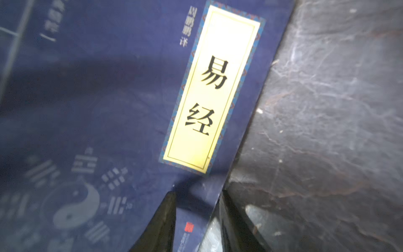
1. For pointing straight at the yellow title label seen at [211, 94], is the needed shift up or down in the camera frame? Return JSON.
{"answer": "up"}
2. How far across, left or right, is the yellow title label seen at [211, 94] from the jaws in inches? Return JSON. Positive means right.
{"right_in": 0.4}
3. Please estimate how far the yellow title label seen at [211, 94] lies ahead of the gripper tips along its pointing axis. Answer in inches. Return JSON.
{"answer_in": 0.7}
